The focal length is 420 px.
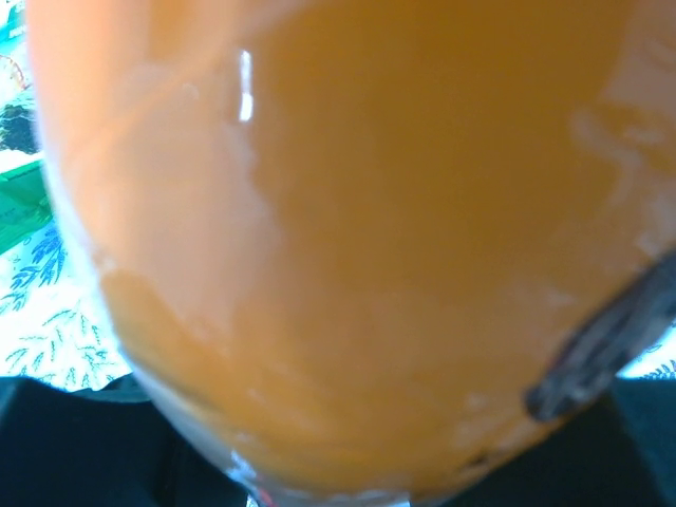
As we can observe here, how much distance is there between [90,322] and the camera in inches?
12.67

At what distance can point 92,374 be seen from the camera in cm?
31.4

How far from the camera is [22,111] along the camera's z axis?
236 mm

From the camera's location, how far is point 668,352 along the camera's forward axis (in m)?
0.262

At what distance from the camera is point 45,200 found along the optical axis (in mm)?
259

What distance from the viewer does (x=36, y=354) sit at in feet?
1.061

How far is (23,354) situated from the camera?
32.5 centimetres

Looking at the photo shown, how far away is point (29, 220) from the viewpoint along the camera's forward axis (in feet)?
0.875

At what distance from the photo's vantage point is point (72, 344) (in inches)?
12.61
